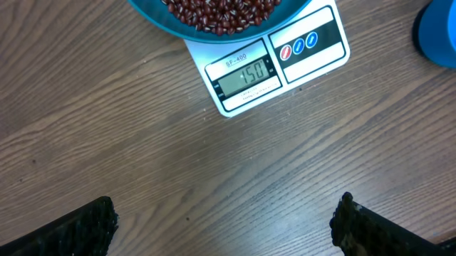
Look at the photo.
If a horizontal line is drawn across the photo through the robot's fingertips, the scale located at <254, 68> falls above it.
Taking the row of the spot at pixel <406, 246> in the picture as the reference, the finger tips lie above it.
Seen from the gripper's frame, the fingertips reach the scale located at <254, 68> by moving 27 mm to the right, 21 mm up and 180 mm forward.
